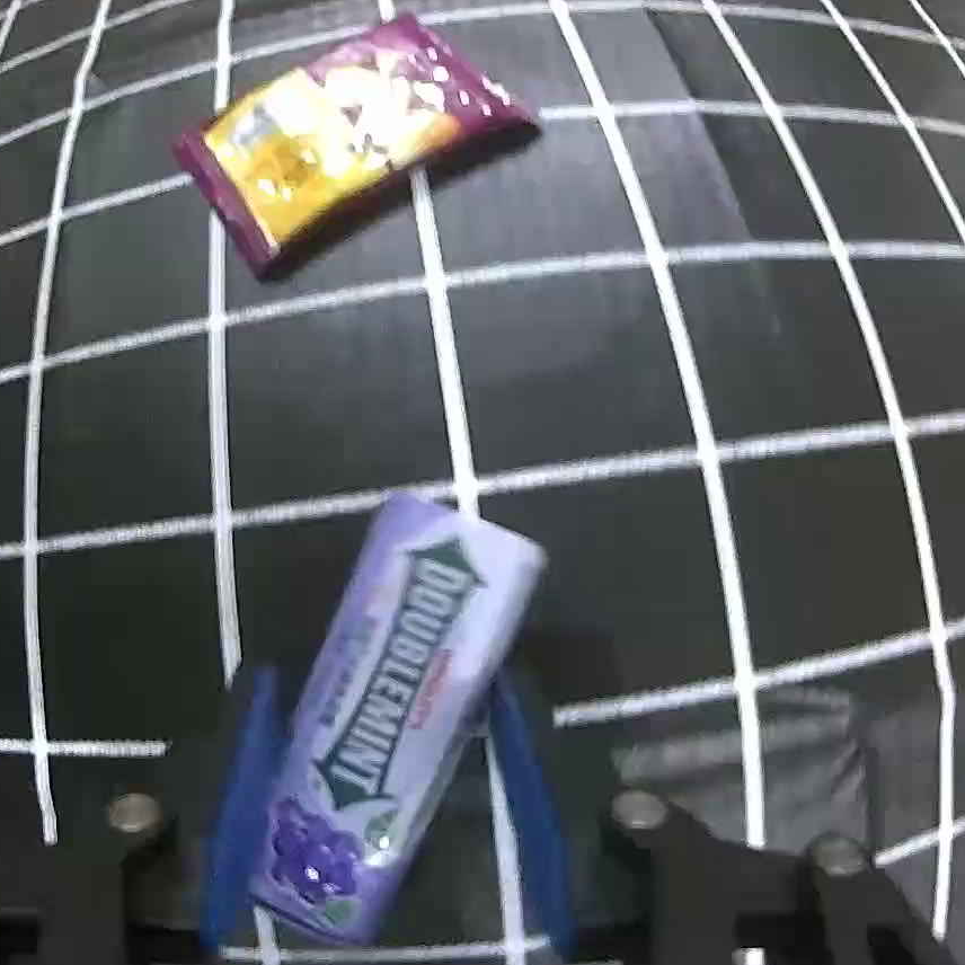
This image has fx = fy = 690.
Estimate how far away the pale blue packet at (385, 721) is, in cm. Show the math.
Physical span ≈ 2.7 cm
Endpoints: (305, 688), (460, 752)
Apparent span = √((460 − 305)² + (752 − 688)²) = 168 px
Distance from the camera = focal length × physical span ÷ apparent span = 690 × 2.7 ÷ 168 = 11.1 cm
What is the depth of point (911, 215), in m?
0.121
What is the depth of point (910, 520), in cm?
10.9
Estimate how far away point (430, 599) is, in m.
0.105
